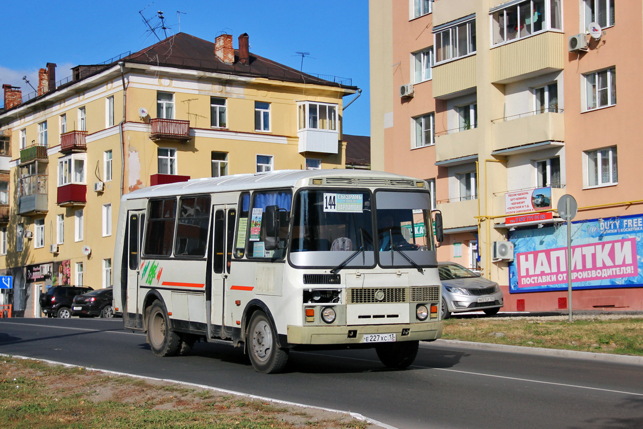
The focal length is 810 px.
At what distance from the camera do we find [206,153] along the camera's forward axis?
49812mm

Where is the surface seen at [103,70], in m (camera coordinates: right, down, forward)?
(-12.97, -8.57, 48.50)

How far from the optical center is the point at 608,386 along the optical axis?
10719mm

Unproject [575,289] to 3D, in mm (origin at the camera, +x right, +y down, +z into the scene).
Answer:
(9119, 2681, 29203)

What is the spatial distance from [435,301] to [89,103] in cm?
4393

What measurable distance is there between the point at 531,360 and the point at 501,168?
19157 mm

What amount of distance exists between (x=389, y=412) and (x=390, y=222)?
361cm

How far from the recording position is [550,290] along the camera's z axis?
99.7 feet

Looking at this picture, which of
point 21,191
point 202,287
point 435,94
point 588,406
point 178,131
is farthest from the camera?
point 21,191

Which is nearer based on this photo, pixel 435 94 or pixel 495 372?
pixel 495 372

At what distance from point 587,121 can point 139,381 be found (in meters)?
22.5

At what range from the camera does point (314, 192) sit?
37.4 ft

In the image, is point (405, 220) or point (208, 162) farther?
point (208, 162)

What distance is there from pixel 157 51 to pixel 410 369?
4136 centimetres

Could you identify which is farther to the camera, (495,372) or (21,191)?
(21,191)

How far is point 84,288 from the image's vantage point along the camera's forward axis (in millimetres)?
41125

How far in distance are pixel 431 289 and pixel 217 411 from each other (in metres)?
4.37

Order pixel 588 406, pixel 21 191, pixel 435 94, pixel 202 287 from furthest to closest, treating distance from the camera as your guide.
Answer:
pixel 21 191
pixel 435 94
pixel 202 287
pixel 588 406

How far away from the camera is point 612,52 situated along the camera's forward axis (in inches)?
1106

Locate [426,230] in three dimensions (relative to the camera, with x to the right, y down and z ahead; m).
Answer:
(1.58, 0.25, 12.24)

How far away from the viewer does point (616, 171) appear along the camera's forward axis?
28297 millimetres

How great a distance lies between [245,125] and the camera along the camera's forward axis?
169 feet

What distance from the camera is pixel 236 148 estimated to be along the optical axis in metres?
51.1
